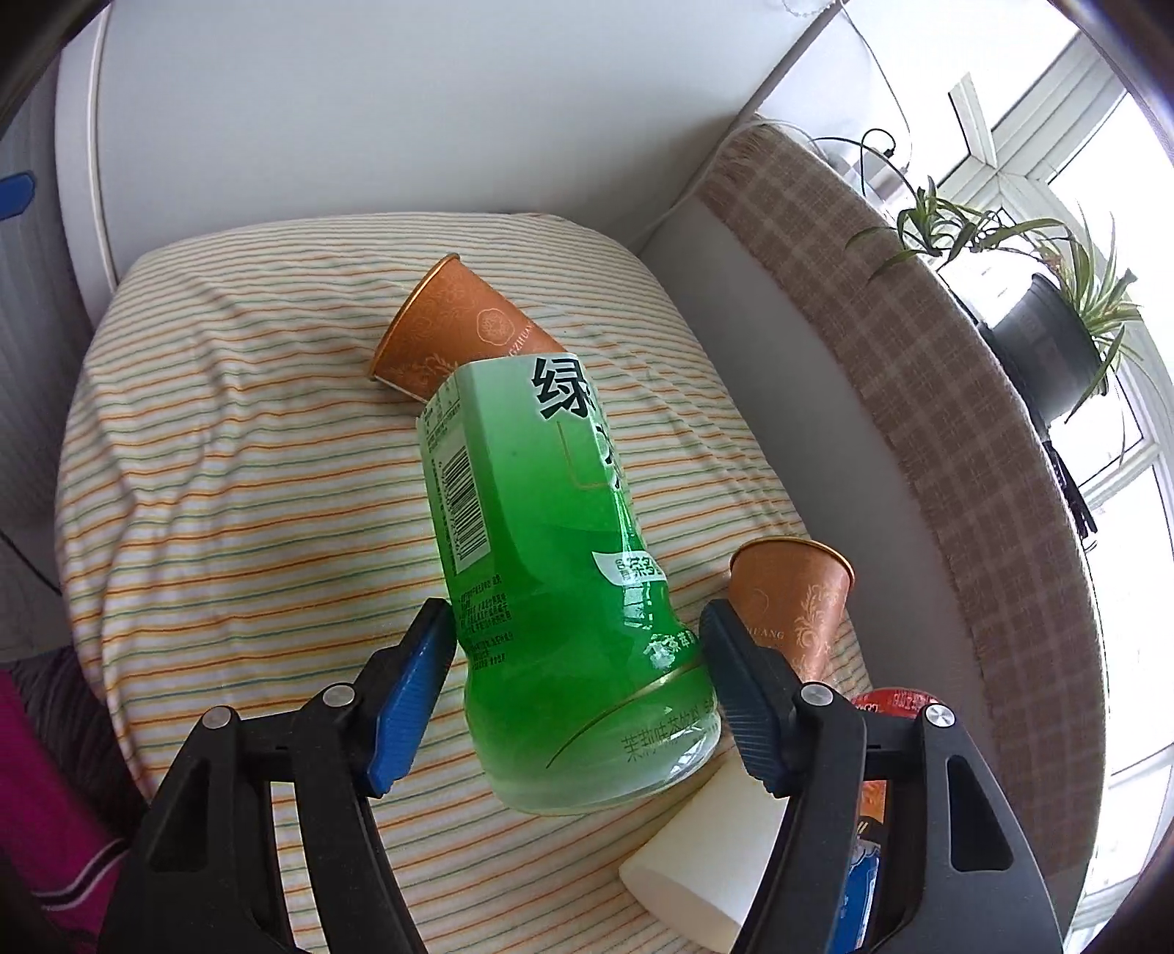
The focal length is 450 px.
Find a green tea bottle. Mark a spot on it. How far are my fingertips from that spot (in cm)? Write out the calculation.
Where the fingertips would meet: pixel (583, 612), depth: about 12.9 cm
Green tea bottle: pixel (551, 558), depth: about 9.8 cm
Ahead = object depth - fingertip depth = 9.8 - 12.9 = -3.1 cm
Right of the fingertips: about -0.7 cm
Down from the fingertips: about -2.1 cm
Total distance = sqrt(ahead^2 + right^2 + down^2) = sqrt((-3.1)^2 + (-0.7)^2 + (-2.1)^2) = 3.8 cm
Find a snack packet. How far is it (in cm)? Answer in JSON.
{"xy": [892, 705], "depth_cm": 18.5}
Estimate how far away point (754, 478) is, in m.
0.305
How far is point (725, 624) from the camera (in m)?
0.099
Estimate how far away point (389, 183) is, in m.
0.314
